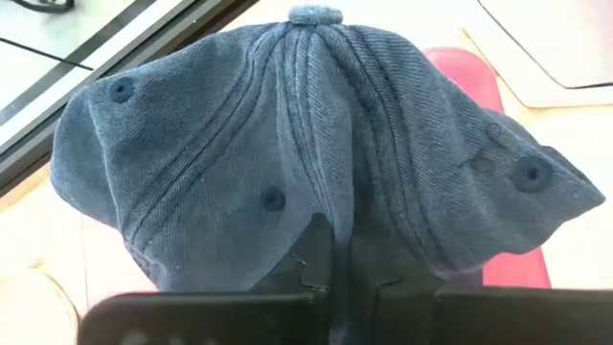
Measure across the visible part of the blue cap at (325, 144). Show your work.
Real span: about 16.6 cm
Edges: (52, 168), (521, 127)
Span in the image = sqrt((521 - 52)^2 + (168 - 127)^2) = 471 px
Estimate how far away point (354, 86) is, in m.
0.098
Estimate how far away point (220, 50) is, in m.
0.106
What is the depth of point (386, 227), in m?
0.102
